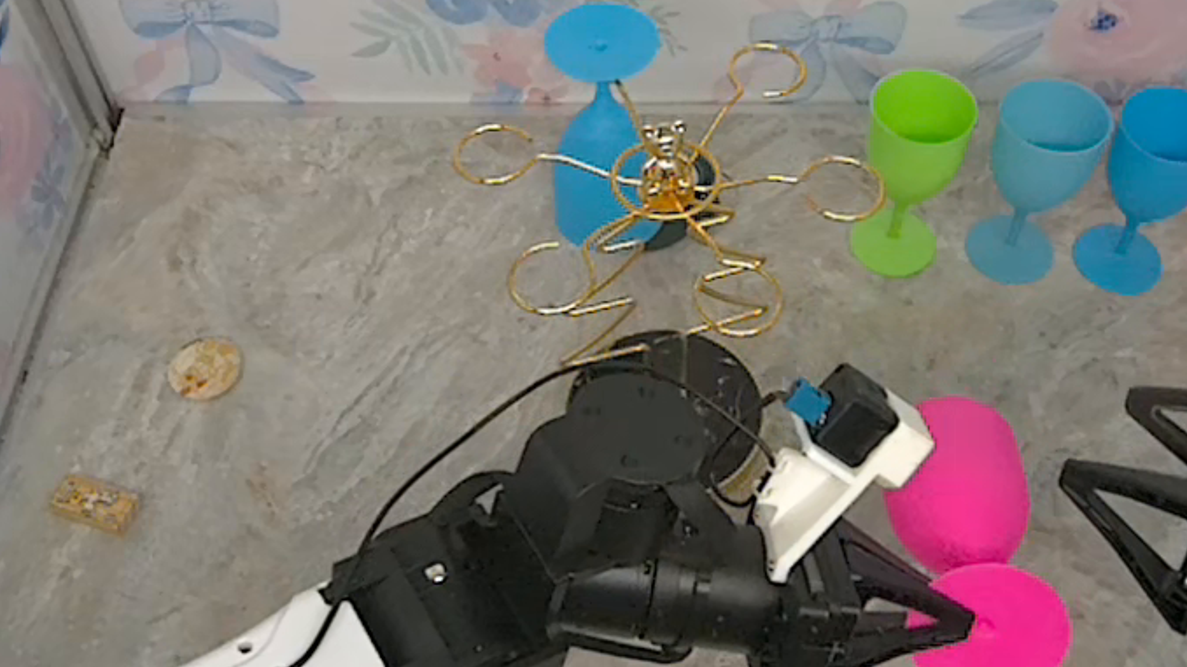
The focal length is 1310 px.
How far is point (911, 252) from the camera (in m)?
1.134
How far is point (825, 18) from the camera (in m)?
1.198
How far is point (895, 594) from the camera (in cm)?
59.3
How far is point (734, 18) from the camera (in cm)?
119.1
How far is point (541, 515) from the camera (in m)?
0.509
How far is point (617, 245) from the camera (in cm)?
82.4
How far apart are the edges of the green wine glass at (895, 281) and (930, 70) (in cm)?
19.8
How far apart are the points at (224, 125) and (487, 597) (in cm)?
80.7
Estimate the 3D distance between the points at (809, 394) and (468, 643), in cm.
17.3
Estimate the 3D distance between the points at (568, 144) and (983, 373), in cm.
39.4
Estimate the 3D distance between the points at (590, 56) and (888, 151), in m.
0.282
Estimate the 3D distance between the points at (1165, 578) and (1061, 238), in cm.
63.9
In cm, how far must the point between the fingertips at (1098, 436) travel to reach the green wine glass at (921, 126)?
44.9
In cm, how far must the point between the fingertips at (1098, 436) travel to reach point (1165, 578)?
7.3
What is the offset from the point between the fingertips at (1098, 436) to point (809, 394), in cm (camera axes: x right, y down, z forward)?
-13.6, -2.4, -4.0
